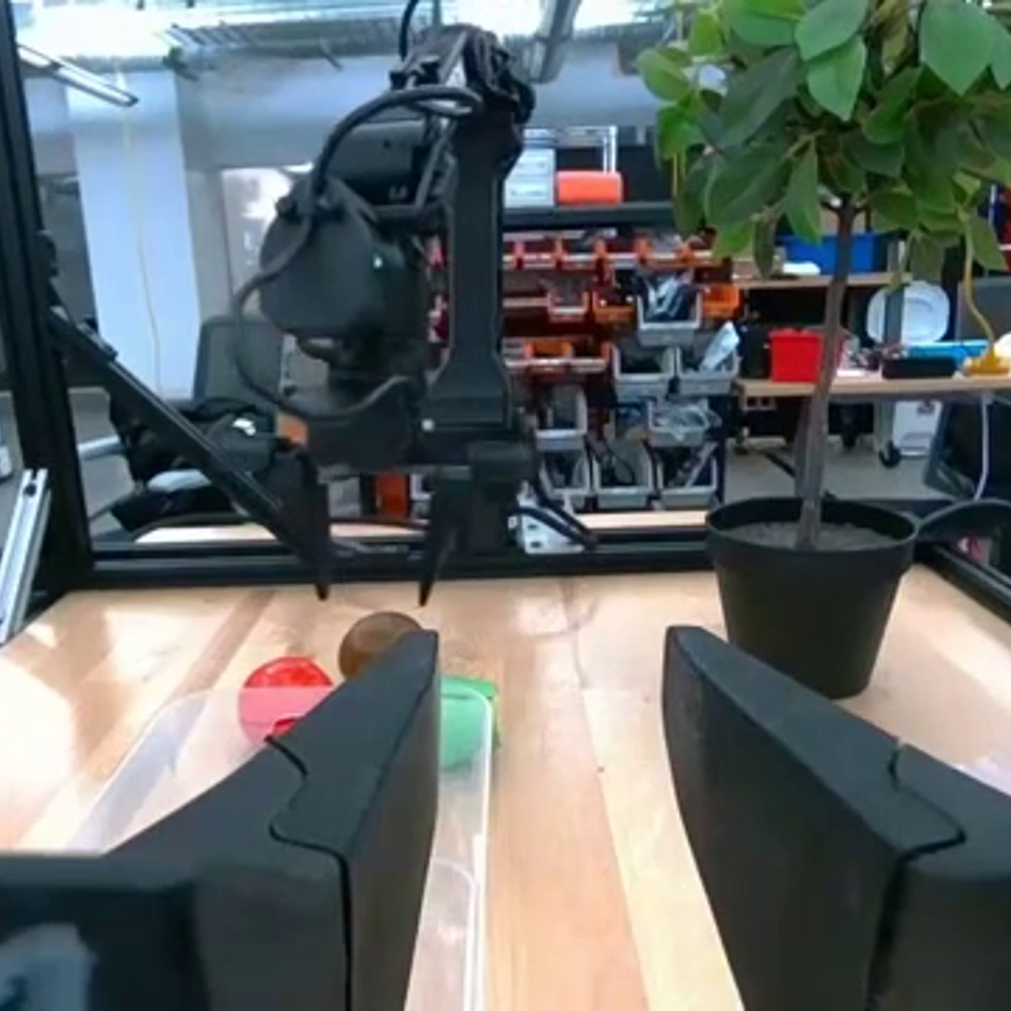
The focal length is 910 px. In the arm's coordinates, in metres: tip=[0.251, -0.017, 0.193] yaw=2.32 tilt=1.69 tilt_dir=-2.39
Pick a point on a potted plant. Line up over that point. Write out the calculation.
Potted plant: pixel (855, 108)
Spot straight below the gripper: below the image
Gap right in the image ≈ 0.160 m
Gap up in the image ≈ 0.311 m
Image right, in the arm's axes = (cos(yaw), sin(yaw)) = (cos(2.32), sin(2.32)) = (-0.681, 0.732)
Image up, in the arm's axes = (-sin(yaw), cos(yaw)) = (-0.732, -0.681)
Move = gap right × image right + gap up × image up = 0.160 × (-0.681, 0.732) + 0.311 × (-0.732, -0.681) = (-0.337, -0.095) m
Target = tip + move = (0.251, -0.017) + (-0.337, -0.095) = (-0.086, -0.112) m
Length of the move = √((-0.337)² + (-0.095)²) = 0.350 m
Lined up before moving (within 0.02 m)? 0.350 ≥ 0.02, so no
